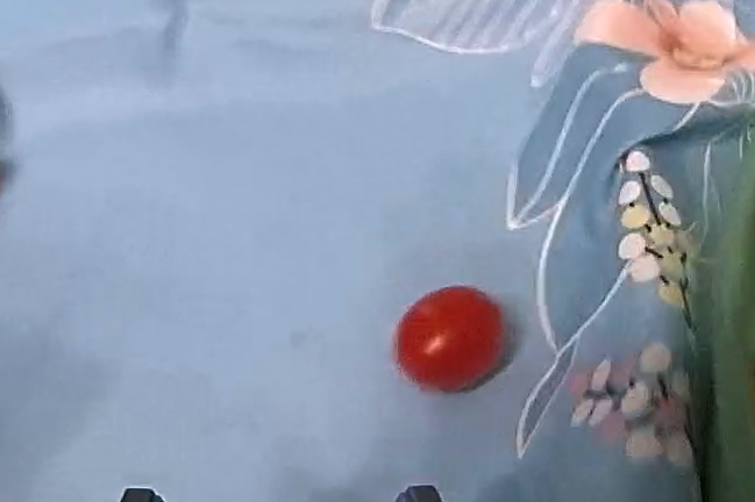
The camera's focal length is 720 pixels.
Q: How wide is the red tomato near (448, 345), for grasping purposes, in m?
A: roughly 0.028 metres
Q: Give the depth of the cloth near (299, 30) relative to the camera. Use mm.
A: roughly 264 millimetres
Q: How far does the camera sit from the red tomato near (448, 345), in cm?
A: roughly 17.4 centimetres
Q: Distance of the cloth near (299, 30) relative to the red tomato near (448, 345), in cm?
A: roughly 15.4 centimetres
